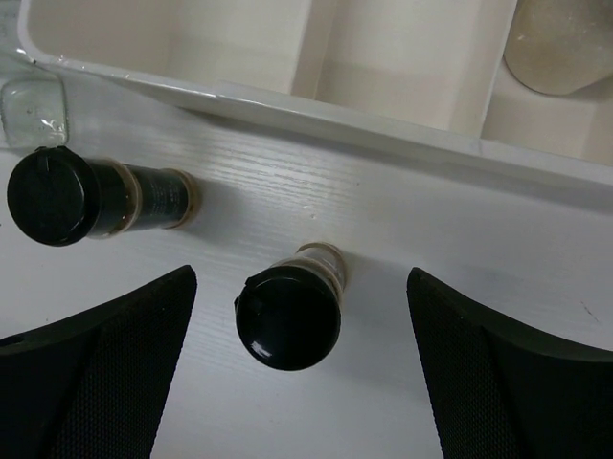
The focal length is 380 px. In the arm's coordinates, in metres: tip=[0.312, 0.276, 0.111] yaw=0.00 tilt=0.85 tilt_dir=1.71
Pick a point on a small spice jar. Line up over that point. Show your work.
Small spice jar: pixel (67, 198)
Spot straight below the gripper: (300, 274)
Error right in the picture: about -0.092 m
Error up in the picture: about 0.030 m
Picture right, in the arm's axes = (cos(yaw), sin(yaw)) = (cos(0.00), sin(0.00)) = (1.000, 0.000)
Picture up, in the arm's axes = (-sin(yaw), cos(yaw)) = (0.000, 1.000)
Move = error right * picture right + error up * picture up = -0.092 * (1.000, 0.000) + 0.030 * (0.000, 1.000) = (-0.092, 0.030) m
Goal = tip + move = (0.312, 0.276) + (-0.092, 0.030) = (0.220, 0.306) m
Distance to move = sqrt((-0.092)^2 + 0.030^2) = 0.097 m
Lined up already (within 0.02 m)? 0.097 >= 0.02, so no
